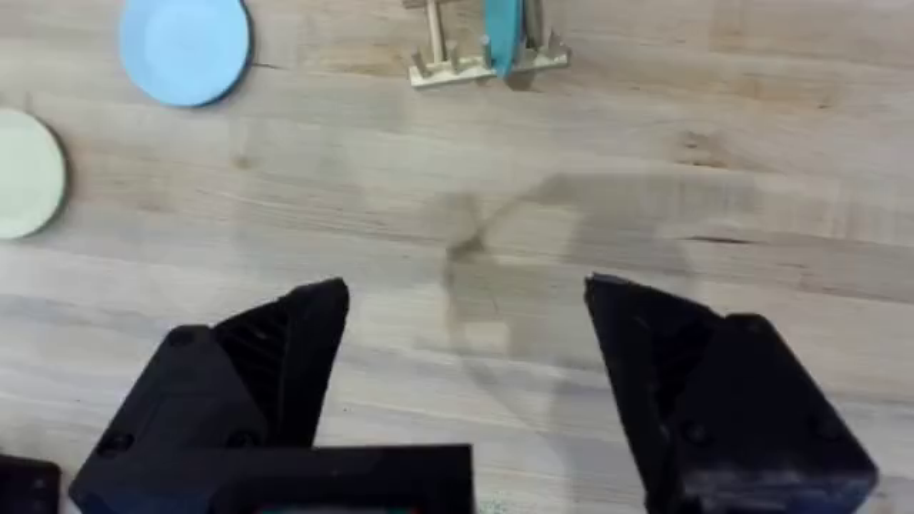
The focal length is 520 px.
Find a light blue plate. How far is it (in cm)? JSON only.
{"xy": [186, 36], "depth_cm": 44.4}
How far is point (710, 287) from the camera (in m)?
0.43
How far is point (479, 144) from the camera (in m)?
0.44
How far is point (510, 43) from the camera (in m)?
0.34
